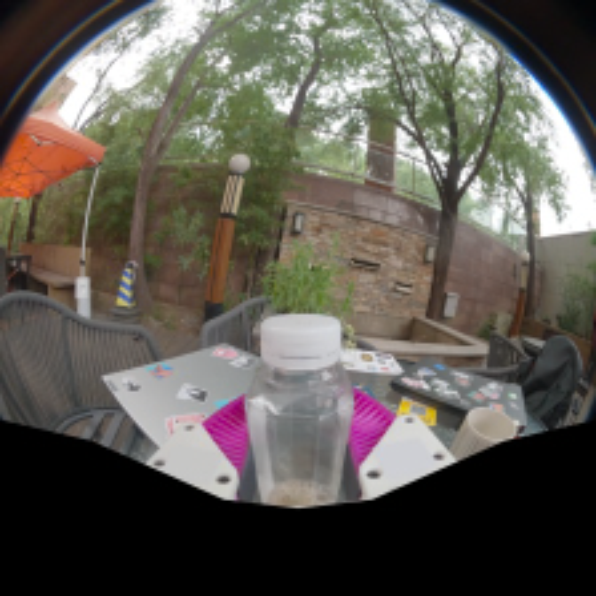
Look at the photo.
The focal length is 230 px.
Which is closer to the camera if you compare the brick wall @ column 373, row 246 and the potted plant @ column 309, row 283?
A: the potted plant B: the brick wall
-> A
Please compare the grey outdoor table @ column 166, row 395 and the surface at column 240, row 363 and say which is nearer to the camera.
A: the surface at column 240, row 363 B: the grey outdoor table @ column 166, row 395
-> B
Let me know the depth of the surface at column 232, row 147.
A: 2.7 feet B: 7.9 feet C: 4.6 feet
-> B
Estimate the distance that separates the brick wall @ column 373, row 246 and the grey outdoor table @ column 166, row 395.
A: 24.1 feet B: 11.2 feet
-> B
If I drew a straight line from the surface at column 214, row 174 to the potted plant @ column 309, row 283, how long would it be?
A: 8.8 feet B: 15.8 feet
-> A
